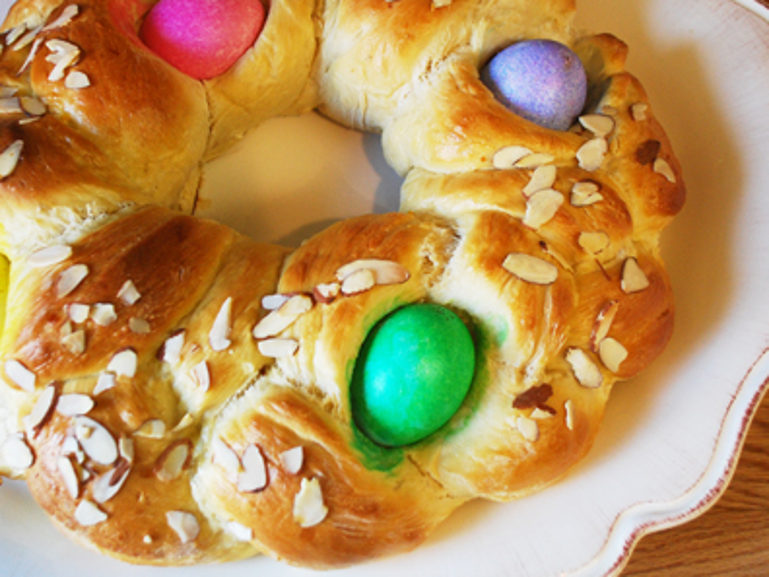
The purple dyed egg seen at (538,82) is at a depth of 382 millimeters.
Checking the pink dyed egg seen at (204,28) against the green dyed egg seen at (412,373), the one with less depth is the green dyed egg.
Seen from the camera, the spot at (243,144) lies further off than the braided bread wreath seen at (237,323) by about 91 millimeters.
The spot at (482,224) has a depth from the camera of 359 millimeters.
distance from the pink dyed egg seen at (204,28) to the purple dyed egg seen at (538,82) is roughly 142 millimeters
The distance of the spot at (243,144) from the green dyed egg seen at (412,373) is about 158 millimeters.
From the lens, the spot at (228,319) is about 349 millimeters away.
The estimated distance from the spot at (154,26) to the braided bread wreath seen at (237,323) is 140 millimeters.
